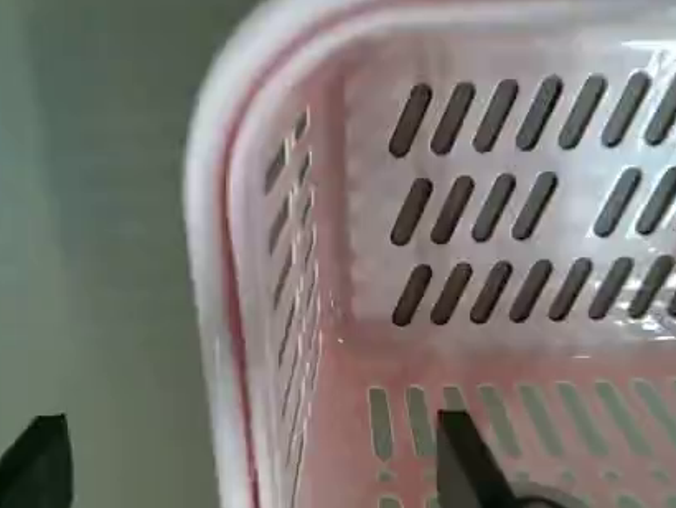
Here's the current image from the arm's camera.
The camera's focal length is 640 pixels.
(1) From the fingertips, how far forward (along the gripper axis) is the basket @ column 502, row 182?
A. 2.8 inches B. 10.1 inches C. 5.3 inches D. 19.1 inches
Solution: C. 5.3 inches
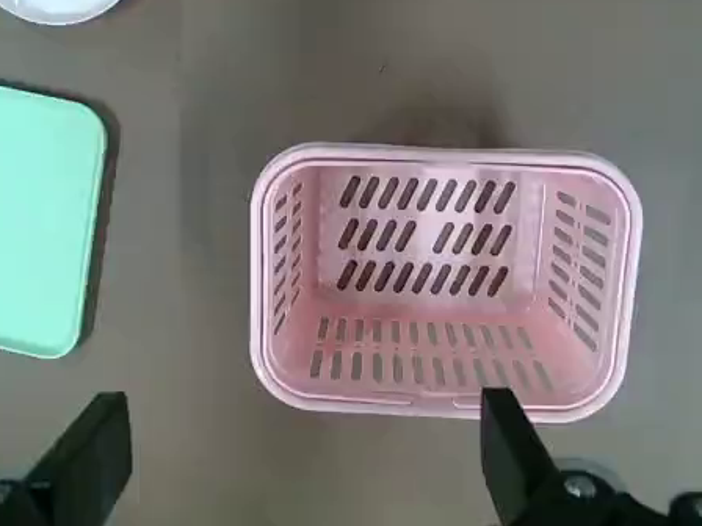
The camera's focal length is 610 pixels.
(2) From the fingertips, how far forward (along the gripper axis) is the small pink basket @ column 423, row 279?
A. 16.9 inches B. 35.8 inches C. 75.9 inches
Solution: A. 16.9 inches
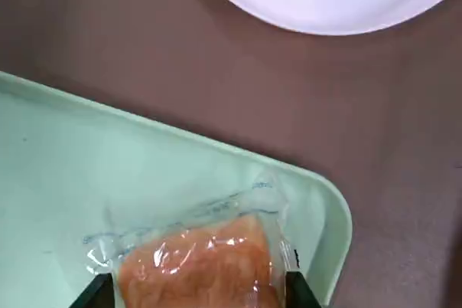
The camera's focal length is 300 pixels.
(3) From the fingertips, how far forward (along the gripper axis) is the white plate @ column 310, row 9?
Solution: 1.1 inches
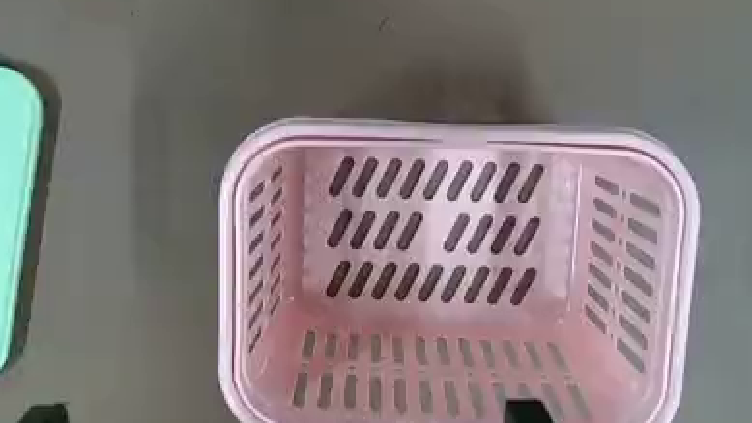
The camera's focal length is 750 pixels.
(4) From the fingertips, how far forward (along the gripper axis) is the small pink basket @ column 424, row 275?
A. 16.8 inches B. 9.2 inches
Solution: A. 16.8 inches
